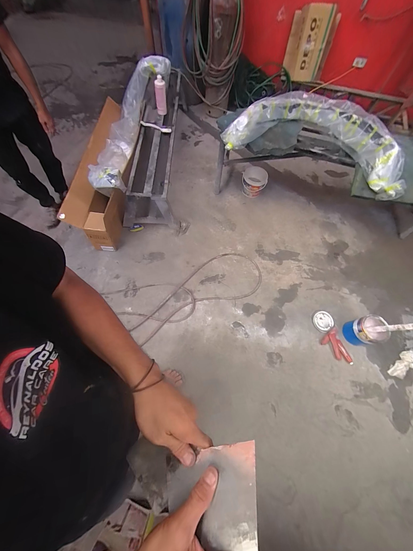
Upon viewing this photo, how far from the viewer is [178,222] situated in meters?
1.546

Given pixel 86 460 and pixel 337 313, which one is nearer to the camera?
pixel 86 460

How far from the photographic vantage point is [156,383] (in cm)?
32.7

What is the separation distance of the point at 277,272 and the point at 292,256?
0.566 feet

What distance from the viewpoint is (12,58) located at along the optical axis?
2.937 ft

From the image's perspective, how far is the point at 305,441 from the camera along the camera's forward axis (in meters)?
1.123

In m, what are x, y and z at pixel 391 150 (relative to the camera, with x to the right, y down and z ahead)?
(0.923, -0.624, 1.034)

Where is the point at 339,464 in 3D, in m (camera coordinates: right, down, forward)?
(0.682, 0.969, 1.092)

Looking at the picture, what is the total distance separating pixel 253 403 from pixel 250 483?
1.044 metres

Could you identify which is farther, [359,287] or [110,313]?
[359,287]

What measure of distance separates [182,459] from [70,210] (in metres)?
1.357

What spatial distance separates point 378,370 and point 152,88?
7.342ft

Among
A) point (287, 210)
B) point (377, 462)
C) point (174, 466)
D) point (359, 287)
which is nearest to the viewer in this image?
point (174, 466)

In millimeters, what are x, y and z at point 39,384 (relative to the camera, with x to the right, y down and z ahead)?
(-179, 116, 229)

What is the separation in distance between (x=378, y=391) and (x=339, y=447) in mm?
390

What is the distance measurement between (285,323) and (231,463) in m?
1.183

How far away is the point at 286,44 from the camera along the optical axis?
1.354 m

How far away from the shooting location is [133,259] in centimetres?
146.4

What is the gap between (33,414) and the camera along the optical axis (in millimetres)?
215

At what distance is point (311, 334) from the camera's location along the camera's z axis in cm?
134.2

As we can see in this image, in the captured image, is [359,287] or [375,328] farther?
[359,287]

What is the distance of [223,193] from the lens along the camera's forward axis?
5.443 ft

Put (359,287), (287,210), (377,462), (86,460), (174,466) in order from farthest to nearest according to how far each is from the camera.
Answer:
(287,210) > (359,287) > (377,462) > (86,460) > (174,466)
